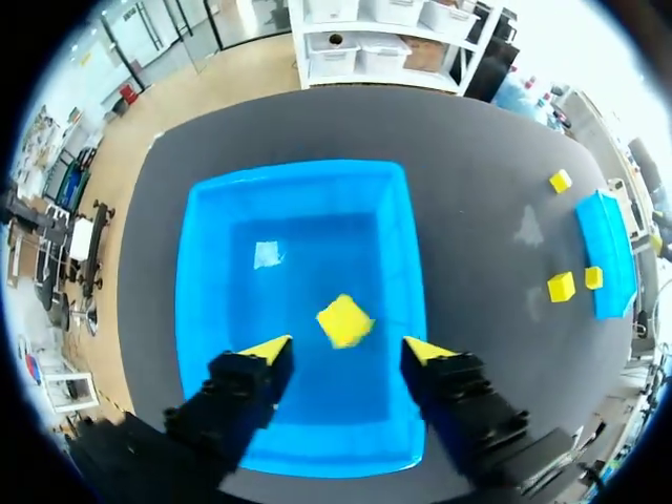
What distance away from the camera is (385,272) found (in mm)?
189

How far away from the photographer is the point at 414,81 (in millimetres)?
1064

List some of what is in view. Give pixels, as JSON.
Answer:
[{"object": "yellow cube", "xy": [343, 321]}]

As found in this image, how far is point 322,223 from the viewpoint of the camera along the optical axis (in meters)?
0.208

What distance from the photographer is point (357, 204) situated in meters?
0.192

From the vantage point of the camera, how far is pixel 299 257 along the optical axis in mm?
202

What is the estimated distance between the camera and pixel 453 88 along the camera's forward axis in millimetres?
1080

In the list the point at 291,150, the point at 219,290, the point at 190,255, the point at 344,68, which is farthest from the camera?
the point at 344,68

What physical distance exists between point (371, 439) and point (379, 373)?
7.6cm

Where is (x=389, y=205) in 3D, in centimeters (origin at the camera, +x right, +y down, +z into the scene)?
(3.4, -4.0, 17.0)

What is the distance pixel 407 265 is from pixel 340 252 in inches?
3.13

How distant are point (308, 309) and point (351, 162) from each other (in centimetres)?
12.8

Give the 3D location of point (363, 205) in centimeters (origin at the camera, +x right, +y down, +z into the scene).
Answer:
(1.6, -4.6, 19.3)

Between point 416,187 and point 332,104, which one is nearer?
point 416,187

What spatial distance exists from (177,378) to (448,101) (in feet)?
1.794

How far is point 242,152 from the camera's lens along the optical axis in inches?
9.26

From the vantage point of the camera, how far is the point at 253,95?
1208 mm

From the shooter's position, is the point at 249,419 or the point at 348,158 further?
the point at 348,158
